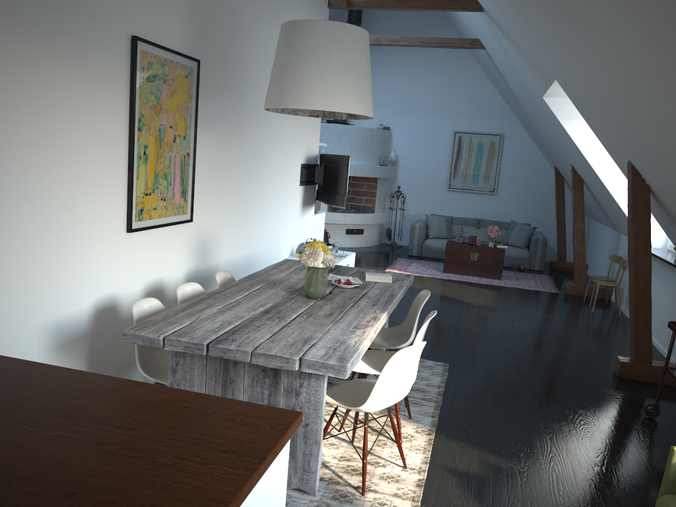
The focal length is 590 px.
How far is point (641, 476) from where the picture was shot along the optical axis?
3416 mm

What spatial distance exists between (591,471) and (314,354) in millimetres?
1924

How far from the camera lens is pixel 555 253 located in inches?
452

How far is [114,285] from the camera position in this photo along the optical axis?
11.8 ft

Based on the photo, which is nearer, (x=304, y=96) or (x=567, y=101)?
(x=304, y=96)

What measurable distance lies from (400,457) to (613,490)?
46.5 inches

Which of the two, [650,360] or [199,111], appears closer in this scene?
[199,111]

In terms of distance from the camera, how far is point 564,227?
414 inches

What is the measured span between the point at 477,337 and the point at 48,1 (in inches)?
186

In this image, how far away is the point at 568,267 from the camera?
34.7ft

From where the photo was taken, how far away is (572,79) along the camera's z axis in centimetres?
491

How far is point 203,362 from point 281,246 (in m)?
3.61

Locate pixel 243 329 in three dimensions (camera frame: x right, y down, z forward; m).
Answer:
(-0.48, 0.39, 3.01)

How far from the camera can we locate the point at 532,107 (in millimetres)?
8328

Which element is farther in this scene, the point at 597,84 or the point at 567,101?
the point at 567,101

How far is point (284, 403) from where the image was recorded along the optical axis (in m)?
2.92

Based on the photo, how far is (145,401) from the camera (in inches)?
70.2

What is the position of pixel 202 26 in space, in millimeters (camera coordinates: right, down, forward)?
(-990, -1660, 4274)

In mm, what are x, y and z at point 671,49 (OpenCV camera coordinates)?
(1542, -943, 2711)

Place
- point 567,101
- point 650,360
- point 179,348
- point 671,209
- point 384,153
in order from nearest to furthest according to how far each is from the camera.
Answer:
point 179,348
point 671,209
point 650,360
point 567,101
point 384,153

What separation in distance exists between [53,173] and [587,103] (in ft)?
13.7

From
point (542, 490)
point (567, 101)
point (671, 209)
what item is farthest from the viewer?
point (567, 101)

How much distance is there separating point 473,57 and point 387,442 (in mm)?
9524
